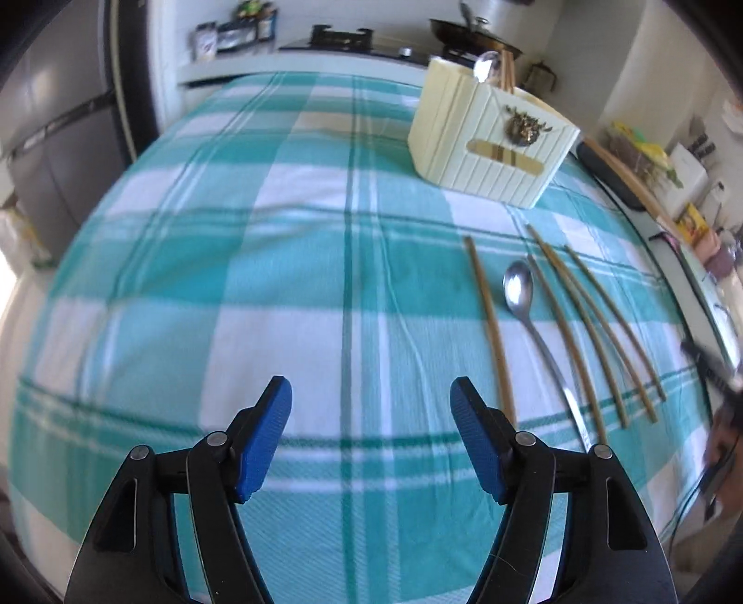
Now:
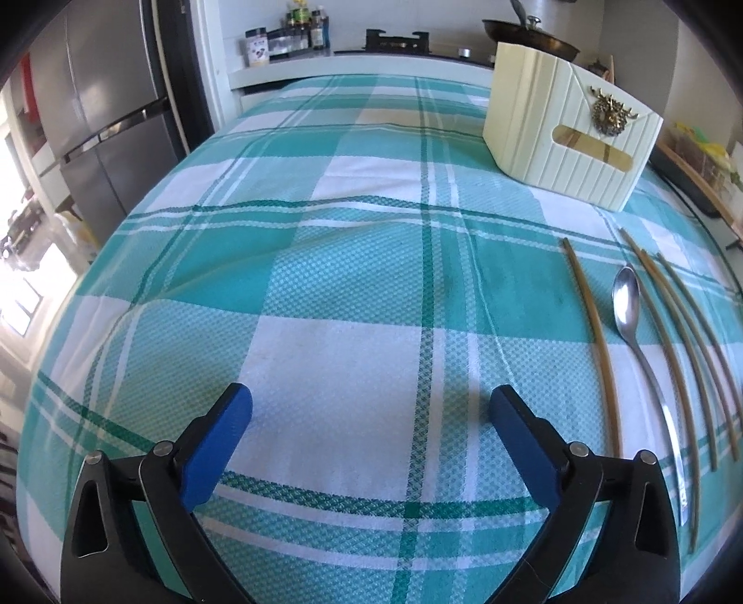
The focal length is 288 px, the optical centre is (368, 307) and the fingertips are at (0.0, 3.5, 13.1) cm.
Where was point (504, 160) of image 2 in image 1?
[422, 166]
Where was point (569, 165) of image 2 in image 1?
[481, 171]
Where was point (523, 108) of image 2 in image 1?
[441, 124]
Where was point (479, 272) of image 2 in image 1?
[389, 267]
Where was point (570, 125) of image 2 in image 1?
[483, 138]
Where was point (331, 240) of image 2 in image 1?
[273, 244]
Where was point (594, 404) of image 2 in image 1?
[486, 368]
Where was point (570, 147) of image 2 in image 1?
[483, 156]
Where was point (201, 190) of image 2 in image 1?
[158, 196]
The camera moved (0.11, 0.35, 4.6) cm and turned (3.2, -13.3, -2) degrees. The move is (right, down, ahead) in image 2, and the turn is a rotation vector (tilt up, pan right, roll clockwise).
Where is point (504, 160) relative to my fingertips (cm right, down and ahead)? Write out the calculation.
Match in image 1: (422, 166)
Lens distortion: too large to triangulate
Depth ≈ 21.5 cm
Right of the camera ≈ 12.3 cm
Down from the camera ≈ -13.4 cm
Offset = (right, down, depth) − fingertips = (12.3, -13.4, 21.5) − (0.0, 3.5, 13.1) = (12.3, -16.9, 8.4) cm
Would the fingertips close on that exact spot? no
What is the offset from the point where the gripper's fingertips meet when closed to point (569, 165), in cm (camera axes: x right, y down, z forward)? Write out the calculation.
Match in image 1: (481, 171)
Lens distortion: too large to triangulate
Depth ≈ 18.5 cm
Right of the camera ≈ 17.8 cm
Down from the camera ≈ -12.6 cm
Offset = (right, down, depth) − fingertips = (17.8, -12.6, 18.5) − (0.0, 3.5, 13.1) = (17.8, -16.1, 5.4) cm
Would the fingertips close on that exact spot? no
